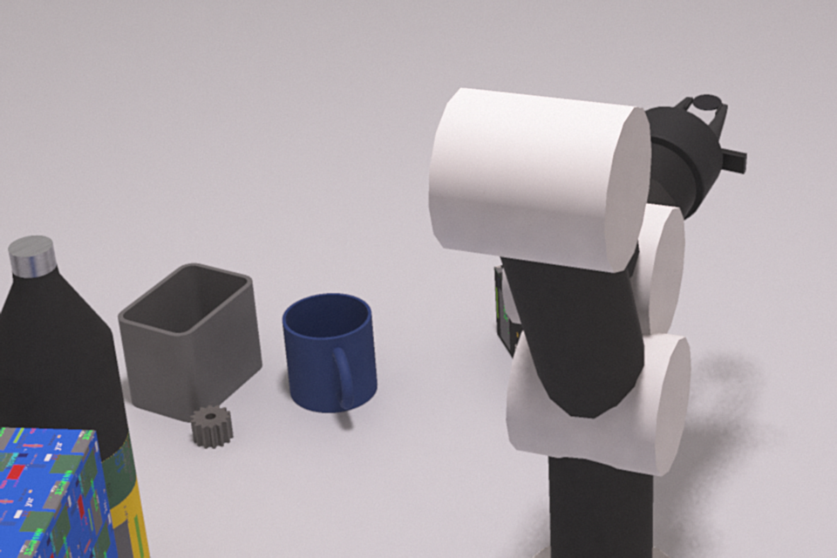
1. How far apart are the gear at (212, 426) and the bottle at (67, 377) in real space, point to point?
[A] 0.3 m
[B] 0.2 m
[A] 0.3 m
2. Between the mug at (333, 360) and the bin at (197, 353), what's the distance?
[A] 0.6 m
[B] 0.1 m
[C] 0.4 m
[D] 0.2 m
[B] 0.1 m
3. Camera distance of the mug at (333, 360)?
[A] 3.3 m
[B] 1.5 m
[B] 1.5 m
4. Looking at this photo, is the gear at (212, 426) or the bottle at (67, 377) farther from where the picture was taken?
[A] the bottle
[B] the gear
[B] the gear
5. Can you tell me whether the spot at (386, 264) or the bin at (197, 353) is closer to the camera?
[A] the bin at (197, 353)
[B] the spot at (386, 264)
[A] the bin at (197, 353)
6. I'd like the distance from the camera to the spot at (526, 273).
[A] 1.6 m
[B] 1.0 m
[B] 1.0 m
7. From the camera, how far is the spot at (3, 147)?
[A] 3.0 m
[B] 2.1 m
[B] 2.1 m
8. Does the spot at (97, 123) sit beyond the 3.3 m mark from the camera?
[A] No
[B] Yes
[A] No
